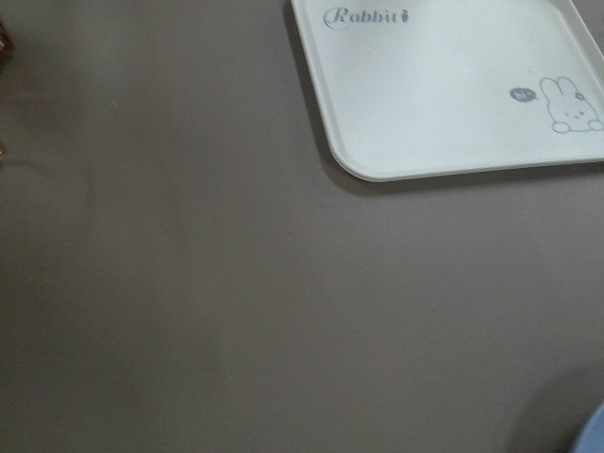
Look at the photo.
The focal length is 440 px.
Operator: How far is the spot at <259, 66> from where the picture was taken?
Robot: That's 365 millimeters.
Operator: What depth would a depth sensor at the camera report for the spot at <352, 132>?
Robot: I'd estimate 350 millimeters.
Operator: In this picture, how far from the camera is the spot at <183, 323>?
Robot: About 274 millimeters from the camera.
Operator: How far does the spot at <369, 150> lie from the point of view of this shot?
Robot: Somewhere near 345 millimeters.
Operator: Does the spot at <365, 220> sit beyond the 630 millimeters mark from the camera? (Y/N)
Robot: N
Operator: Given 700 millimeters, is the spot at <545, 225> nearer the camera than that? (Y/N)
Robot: Y
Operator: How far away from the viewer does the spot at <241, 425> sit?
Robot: Maybe 257 millimeters.
